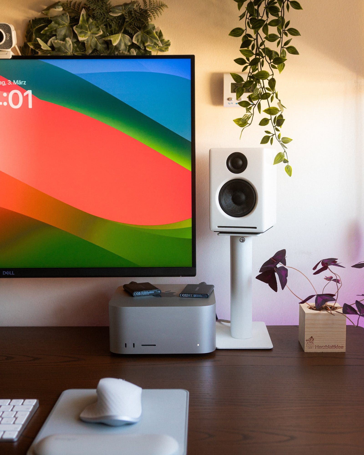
Operator: Is the external ssd drive seen at column 141, row 289 less than 200cm from the camera?
A) Yes
B) No
Robot: A
Operator: I'd like the distance from the camera to the speaker stand base seen at column 245, row 343.
A) 219.6cm
B) 109.0cm
Robot: B
Operator: Compute the depth of the white speaker stand seen at column 241, row 300 in camera coordinates.
A) 65.3cm
B) 109.2cm
Robot: B
